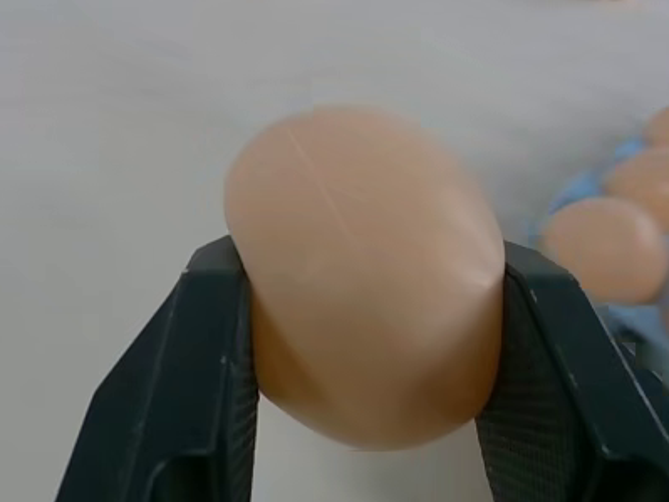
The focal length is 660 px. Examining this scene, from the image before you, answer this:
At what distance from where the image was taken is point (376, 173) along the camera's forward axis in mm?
84

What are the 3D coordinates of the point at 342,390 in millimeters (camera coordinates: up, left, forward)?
(-16, -1, 80)

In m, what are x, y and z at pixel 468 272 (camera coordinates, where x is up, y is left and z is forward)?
(-0.003, -0.016, 0.080)

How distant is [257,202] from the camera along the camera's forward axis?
85 millimetres

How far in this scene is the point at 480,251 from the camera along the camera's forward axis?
8.2 cm

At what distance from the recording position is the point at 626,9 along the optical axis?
0.53m

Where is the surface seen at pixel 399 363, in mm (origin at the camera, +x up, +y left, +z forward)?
(-13, -8, 78)

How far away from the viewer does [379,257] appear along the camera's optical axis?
0.08 m

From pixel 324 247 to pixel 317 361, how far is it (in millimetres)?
14

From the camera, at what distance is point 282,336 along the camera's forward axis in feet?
0.27

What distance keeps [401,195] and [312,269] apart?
0.01 metres

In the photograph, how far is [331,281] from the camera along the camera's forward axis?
0.08 m

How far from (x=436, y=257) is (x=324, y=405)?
0.02 m

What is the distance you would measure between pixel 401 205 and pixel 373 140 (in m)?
0.01

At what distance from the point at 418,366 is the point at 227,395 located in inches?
0.94

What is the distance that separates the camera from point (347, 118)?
94 mm

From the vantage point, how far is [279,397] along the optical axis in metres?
0.09
